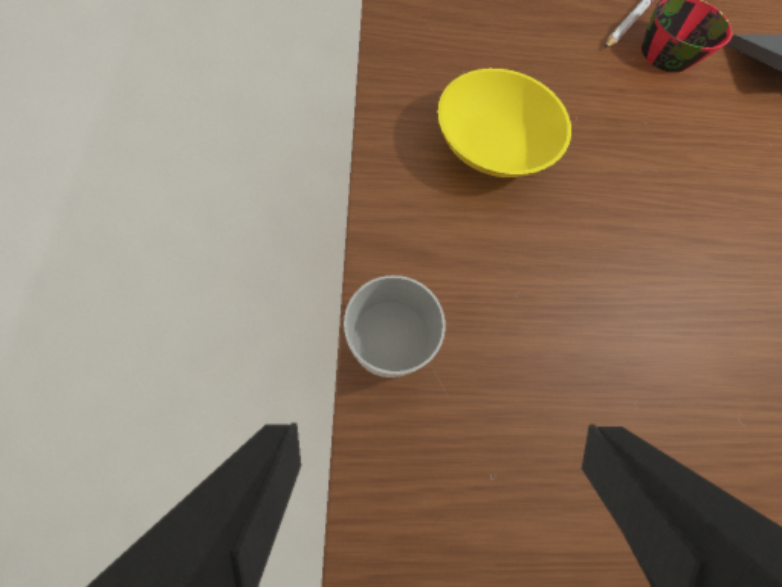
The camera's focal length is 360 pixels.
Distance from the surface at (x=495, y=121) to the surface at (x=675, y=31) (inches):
9.5 inches
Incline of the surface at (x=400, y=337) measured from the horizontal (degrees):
0 deg
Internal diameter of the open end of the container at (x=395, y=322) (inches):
2.2 inches
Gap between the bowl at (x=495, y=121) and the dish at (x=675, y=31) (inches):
5.6 inches
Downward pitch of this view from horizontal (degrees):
70 deg
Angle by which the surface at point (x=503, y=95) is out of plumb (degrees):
43 deg
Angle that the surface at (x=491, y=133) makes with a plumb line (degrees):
90 deg
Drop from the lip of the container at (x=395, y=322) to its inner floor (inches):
1.5 inches
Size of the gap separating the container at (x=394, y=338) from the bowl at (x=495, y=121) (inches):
4.4 inches
